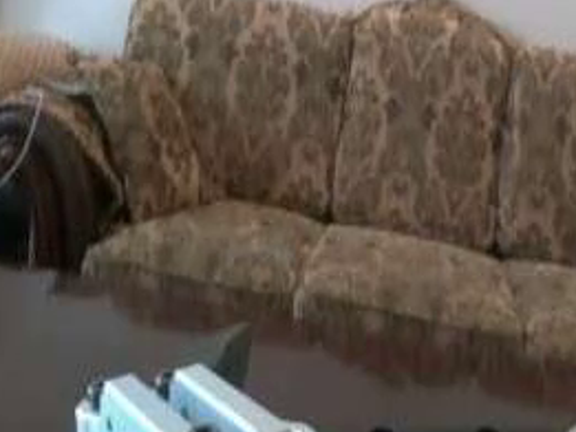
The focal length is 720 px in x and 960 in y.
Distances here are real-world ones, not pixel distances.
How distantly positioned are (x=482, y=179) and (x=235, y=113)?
83.6cm

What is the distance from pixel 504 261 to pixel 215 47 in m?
1.096

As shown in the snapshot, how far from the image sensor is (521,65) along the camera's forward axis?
231.3 centimetres

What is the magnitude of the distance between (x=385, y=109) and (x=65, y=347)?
139.1 cm

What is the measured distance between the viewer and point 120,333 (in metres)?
1.307

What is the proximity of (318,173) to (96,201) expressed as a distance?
0.731 meters

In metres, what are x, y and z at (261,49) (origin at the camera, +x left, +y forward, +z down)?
(0.086, 2.420, -0.423)

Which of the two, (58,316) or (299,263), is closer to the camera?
(58,316)

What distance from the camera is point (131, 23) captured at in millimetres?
2490

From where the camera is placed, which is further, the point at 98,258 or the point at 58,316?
the point at 98,258

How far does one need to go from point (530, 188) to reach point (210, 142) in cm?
105.8

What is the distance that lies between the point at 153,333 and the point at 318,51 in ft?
4.154

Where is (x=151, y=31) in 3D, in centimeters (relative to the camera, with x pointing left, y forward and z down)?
(45.6, 246.4, -47.0)

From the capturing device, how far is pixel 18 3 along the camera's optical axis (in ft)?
9.445

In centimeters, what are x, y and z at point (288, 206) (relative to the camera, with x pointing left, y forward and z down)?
(-0.5, 239.2, -2.9)

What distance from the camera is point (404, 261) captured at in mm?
2014

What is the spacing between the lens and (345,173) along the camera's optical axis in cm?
238.1

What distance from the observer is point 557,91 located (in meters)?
2.270

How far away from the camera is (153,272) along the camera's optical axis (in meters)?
1.862

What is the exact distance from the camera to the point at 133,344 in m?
1.278

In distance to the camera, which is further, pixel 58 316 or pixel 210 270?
pixel 210 270
